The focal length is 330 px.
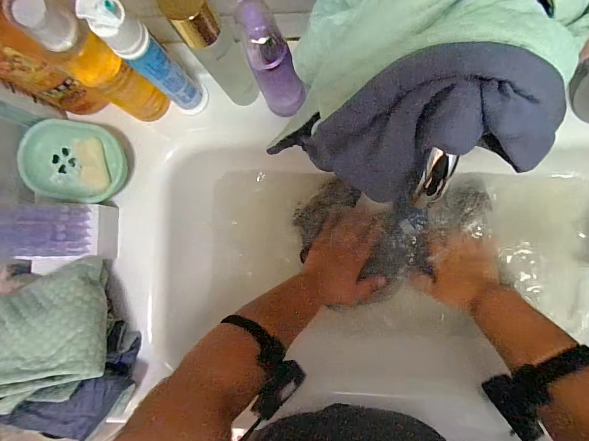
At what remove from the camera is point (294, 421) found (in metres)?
0.332

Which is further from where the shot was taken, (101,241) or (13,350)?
(101,241)

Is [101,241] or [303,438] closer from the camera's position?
[303,438]

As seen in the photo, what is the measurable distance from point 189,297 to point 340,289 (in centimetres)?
22.8

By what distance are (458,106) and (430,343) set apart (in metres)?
0.369

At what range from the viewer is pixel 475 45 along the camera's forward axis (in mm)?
157

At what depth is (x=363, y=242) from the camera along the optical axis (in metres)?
0.507

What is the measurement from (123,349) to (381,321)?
1.166 feet

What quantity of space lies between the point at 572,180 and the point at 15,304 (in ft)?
2.437

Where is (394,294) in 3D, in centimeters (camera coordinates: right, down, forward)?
(15.7, 11.6, 48.8)

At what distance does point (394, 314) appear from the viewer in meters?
0.476

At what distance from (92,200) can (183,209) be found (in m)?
0.105

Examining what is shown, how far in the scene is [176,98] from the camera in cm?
41.8

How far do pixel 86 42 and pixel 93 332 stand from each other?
11.74 inches

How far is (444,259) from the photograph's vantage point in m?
0.482

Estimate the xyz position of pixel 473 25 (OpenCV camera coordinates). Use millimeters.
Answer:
(85, -91, 152)

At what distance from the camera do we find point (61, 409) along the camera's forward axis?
1.310ft

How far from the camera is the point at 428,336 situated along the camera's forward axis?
0.446 m

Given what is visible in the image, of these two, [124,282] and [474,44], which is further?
[124,282]

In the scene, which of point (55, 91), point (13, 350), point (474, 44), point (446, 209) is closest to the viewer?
point (474, 44)

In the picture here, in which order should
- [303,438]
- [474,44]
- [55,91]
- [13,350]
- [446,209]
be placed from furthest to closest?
[446,209], [55,91], [13,350], [303,438], [474,44]

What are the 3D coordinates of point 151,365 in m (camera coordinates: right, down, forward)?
(-0.192, 0.200, 0.455)

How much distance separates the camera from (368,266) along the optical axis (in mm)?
502
